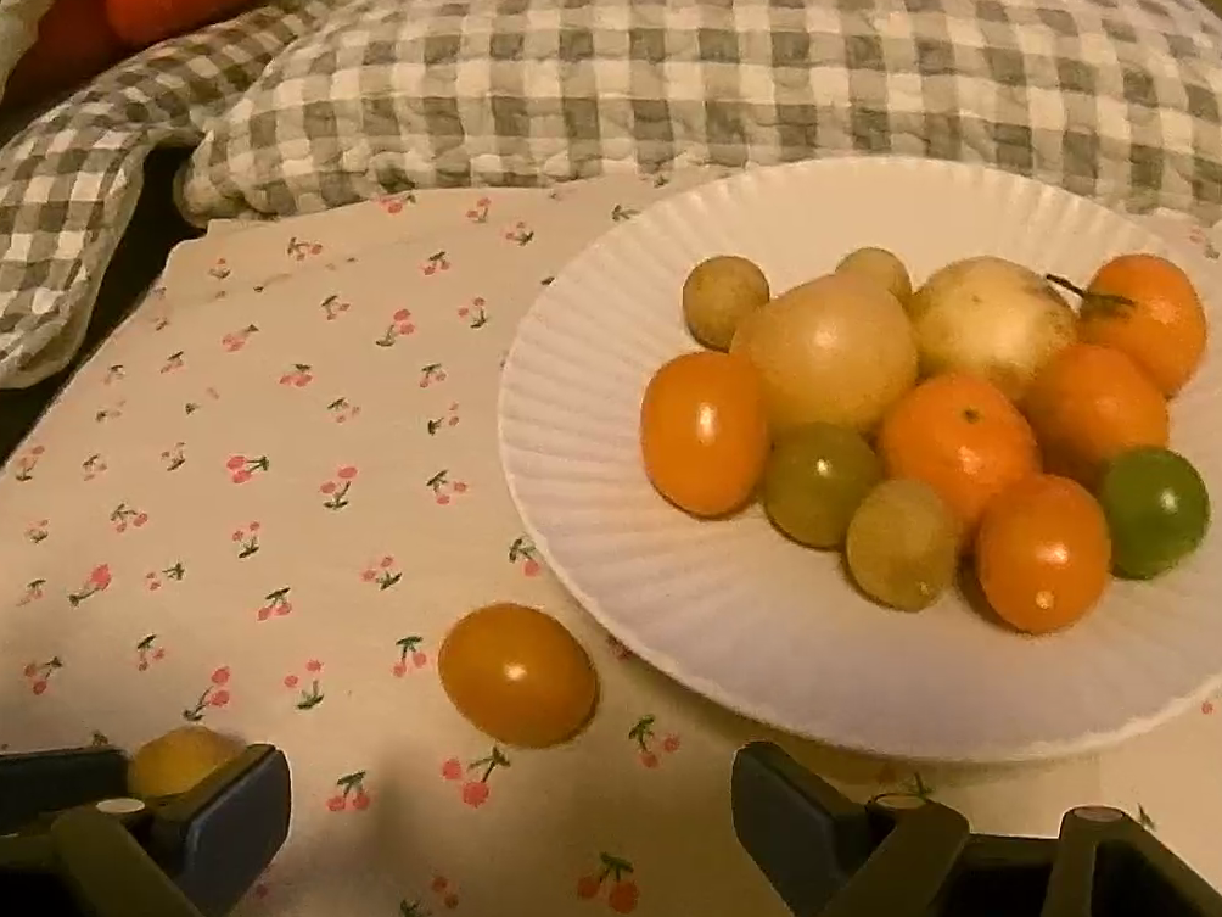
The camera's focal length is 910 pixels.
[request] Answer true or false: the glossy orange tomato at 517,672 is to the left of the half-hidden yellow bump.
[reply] False.
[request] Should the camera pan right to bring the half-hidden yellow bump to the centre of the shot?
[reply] No.
